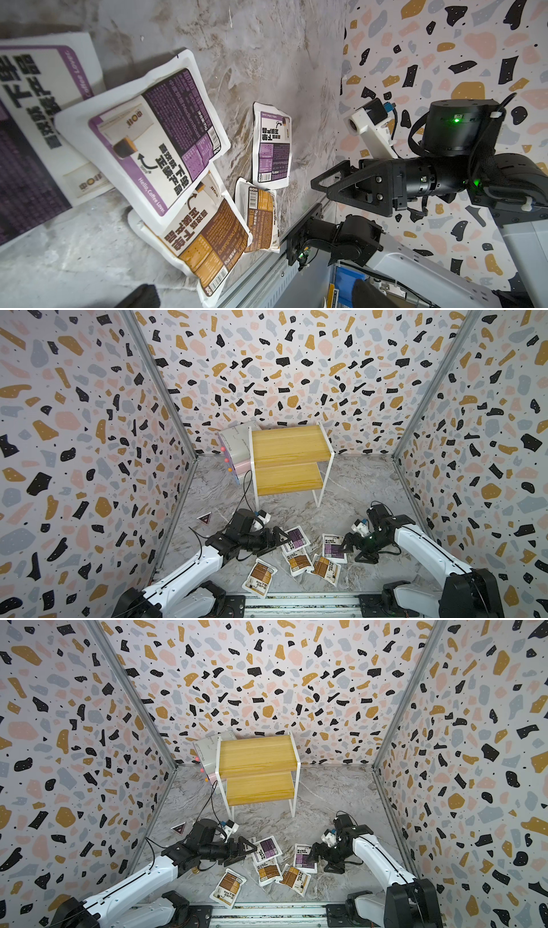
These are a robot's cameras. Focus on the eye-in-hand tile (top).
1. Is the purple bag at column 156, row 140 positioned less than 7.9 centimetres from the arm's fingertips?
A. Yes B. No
B
